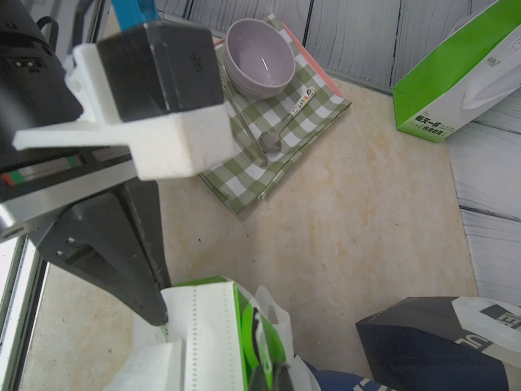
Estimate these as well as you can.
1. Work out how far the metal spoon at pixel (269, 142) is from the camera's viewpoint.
43.3 centimetres
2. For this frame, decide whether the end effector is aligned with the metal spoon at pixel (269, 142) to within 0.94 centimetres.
No
